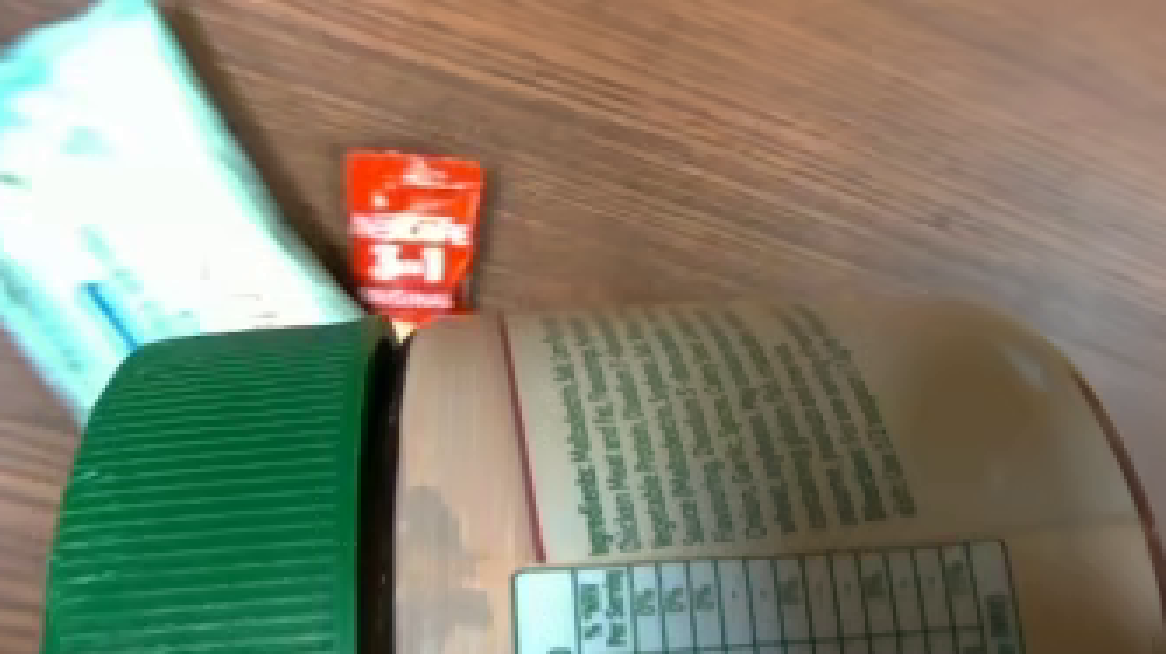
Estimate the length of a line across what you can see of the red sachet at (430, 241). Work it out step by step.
Real size ≈ 3.1 cm
Edge pixels: (351, 241), (474, 241)
Size in the image = 474 − 351 = 123 px
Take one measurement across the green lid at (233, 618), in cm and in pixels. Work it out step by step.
Real size ≈ 2.1 cm
Edge pixels: (45, 614), (357, 622)
Size in the image = √((357 − 45)² + (622 − 614)²) = 312 px
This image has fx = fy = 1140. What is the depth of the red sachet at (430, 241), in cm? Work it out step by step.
Depth = focal length × real size / size in the image = 1140 × 3.1 / 123 = 28.7 cm
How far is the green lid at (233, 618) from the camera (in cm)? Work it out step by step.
Depth = focal length × real size / size in the image = 1140 × 2.1 / 312 = 7.7 cm
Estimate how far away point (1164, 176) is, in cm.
34.5
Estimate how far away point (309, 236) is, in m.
0.30
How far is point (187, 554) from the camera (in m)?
0.08
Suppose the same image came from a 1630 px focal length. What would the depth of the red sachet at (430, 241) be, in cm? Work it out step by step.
Depth = focal length × real size / size in the image = 1630 × 3.1 / 123 = 41.1 cm
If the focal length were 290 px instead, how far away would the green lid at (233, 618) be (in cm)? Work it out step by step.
Depth = focal length × real size / size in the image = 290 × 2.1 / 312 = 2.0 cm
